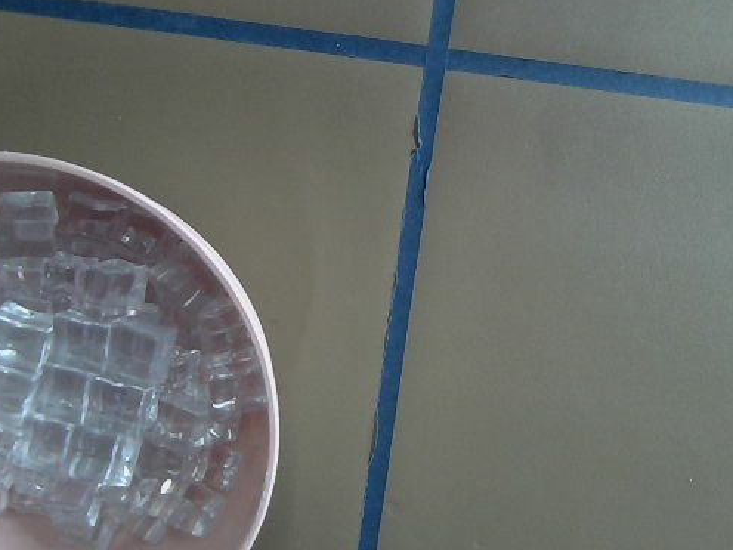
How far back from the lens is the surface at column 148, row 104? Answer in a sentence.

Looking through the camera, the surface at column 148, row 104 is about 33.4 centimeters away.

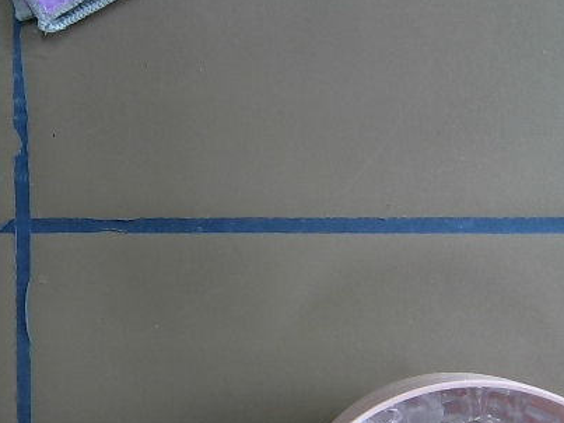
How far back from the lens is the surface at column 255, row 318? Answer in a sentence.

Looking through the camera, the surface at column 255, row 318 is about 41.4 centimeters away.

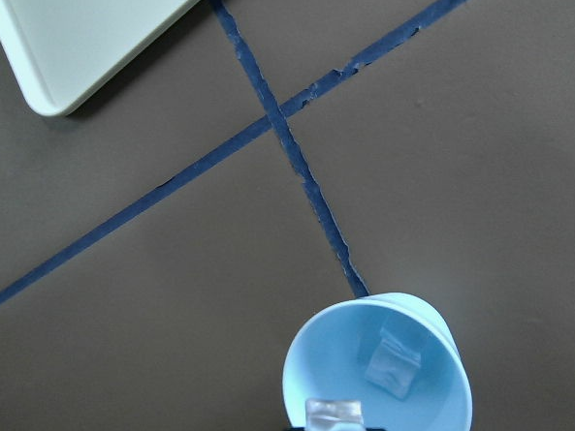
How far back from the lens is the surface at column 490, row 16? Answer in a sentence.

Looking through the camera, the surface at column 490, row 16 is about 23.8 centimeters away.

